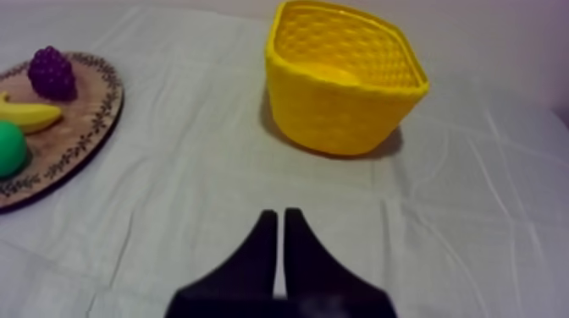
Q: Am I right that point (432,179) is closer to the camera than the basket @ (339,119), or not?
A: no
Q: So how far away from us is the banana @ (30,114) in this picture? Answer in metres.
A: 0.295
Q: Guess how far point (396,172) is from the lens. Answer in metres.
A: 0.378
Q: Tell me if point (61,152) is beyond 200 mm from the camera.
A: yes
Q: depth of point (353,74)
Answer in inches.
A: 19.5
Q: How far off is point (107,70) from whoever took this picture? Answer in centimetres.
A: 39.7
